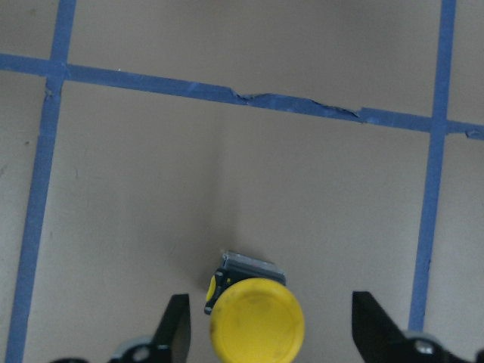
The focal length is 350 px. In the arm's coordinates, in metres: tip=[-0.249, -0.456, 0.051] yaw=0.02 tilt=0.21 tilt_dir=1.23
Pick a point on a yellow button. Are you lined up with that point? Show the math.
Yellow button: at (258, 318)
Where the gripper would land: (269, 308)
Gap right in the image ≈ -0.006 m
Gap up in the image ≈ 0.000 m
Image right, in the arm's axes = (cos(yaw), sin(yaw)) = (cos(0.02), sin(0.02)) = (1.000, 0.020)
Image up, in the arm's axes = (-sin(yaw), cos(yaw)) = (-0.020, 1.000)
Move = gap right × image right + gap up × image up = -0.006 × (1.000, 0.020) + 0.000 × (-0.020, 1.000) = (-0.006, 0.000) m
Target = tip + move = (-0.249, -0.456) + (-0.006, 0.000) = (-0.255, -0.456) m
Distance to move = √((-0.006)² + 0.000²) = 0.006 m
Lined up (within 0.02 m)? 0.006 < 0.02, so yes
